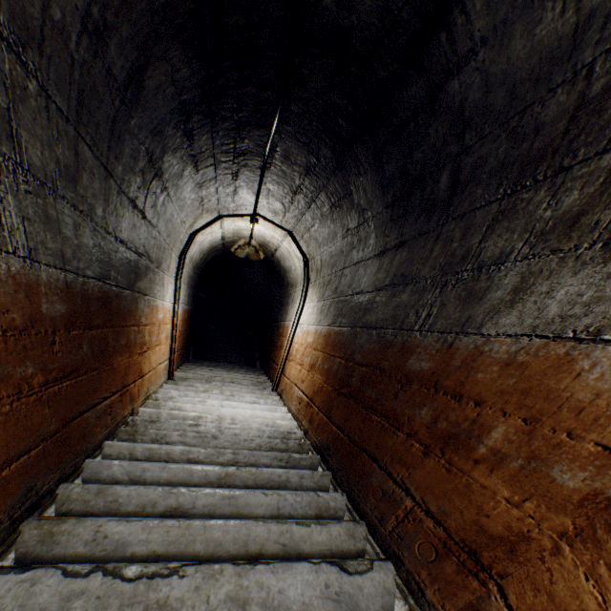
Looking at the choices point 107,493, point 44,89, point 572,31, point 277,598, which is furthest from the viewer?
point 107,493

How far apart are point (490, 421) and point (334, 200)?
2000mm

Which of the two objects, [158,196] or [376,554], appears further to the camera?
[158,196]

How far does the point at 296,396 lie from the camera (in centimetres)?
379

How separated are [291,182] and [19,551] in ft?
9.12

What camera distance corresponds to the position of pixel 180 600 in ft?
3.87

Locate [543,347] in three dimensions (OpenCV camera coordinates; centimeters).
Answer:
(76, 13, 97)

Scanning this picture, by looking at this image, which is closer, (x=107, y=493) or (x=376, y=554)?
(x=376, y=554)

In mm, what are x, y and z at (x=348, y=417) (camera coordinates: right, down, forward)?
(320, 825, 2248)

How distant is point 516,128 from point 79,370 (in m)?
2.32

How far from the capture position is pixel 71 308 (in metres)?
1.46

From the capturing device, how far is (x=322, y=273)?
3.53 meters

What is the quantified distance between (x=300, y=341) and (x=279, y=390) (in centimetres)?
122

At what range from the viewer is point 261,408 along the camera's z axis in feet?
13.2

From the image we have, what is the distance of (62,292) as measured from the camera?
1.36 meters

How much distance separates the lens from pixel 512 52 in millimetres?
1039

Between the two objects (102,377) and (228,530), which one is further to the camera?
(102,377)

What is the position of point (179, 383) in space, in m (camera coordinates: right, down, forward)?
(-1.93, 1.19, 4.66)

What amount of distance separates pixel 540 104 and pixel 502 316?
729mm

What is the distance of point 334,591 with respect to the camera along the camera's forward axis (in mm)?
1332

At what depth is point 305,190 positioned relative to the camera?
2723mm

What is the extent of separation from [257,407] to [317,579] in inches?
109

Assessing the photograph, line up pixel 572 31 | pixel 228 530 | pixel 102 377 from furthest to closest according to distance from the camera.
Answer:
pixel 102 377 → pixel 228 530 → pixel 572 31
